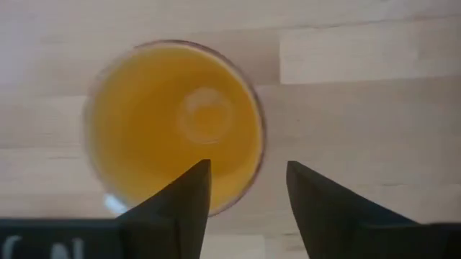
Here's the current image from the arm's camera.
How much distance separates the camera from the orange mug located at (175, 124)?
About 18.8 cm
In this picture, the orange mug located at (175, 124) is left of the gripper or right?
Left
